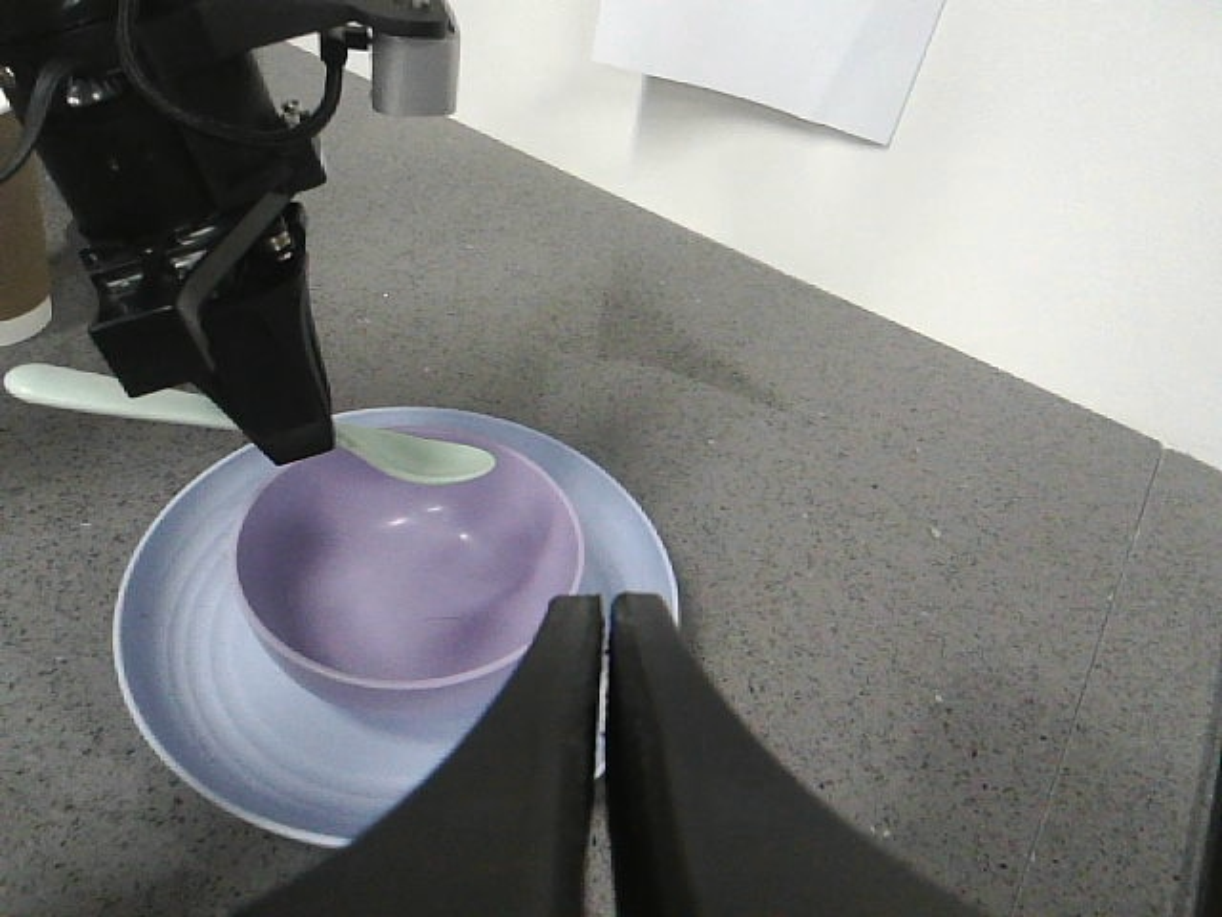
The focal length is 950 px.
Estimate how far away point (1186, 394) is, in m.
0.587
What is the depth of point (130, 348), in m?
0.251
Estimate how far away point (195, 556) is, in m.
0.401
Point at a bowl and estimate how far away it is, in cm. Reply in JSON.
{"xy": [396, 593], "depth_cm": 41.1}
